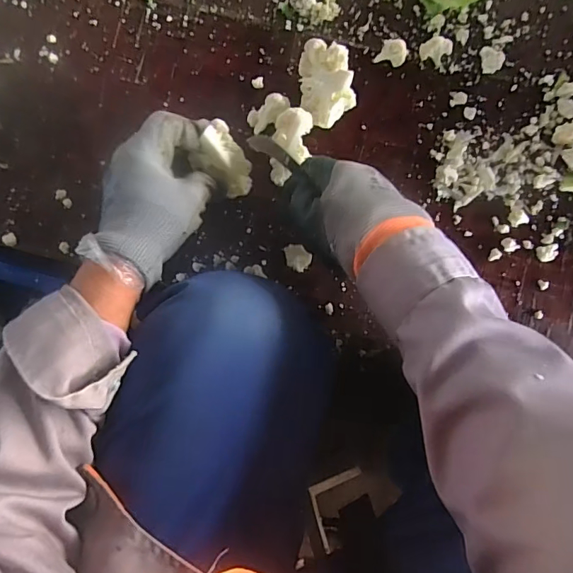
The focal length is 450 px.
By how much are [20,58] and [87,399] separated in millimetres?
348

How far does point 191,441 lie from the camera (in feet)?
0.953

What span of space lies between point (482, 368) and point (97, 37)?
0.436 m

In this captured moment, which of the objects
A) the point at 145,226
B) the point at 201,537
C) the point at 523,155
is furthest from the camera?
the point at 523,155

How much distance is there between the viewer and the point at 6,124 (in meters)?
0.429

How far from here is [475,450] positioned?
251 millimetres

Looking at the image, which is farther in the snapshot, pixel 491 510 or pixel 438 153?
pixel 438 153

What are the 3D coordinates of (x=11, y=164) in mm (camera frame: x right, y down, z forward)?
(-261, -116, 428)

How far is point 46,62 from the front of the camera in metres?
0.425

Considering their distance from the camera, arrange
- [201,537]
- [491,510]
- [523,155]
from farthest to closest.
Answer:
[523,155] → [201,537] → [491,510]

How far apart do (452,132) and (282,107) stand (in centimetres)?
15.4

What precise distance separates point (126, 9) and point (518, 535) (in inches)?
20.10

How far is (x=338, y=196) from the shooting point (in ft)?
1.056

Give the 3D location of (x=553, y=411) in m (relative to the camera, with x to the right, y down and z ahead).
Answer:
(0.140, 0.066, 0.237)

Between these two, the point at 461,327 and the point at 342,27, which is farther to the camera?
the point at 342,27

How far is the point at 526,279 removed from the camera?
40.3 cm

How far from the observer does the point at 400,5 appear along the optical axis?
41.3 cm

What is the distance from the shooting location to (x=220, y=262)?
0.416 m

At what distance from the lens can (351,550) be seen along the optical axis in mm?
380

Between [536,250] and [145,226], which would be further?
[536,250]

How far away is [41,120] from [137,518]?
0.359m

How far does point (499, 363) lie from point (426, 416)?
53 mm

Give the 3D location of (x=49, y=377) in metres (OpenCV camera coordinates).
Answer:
(-0.145, 0.056, 0.275)
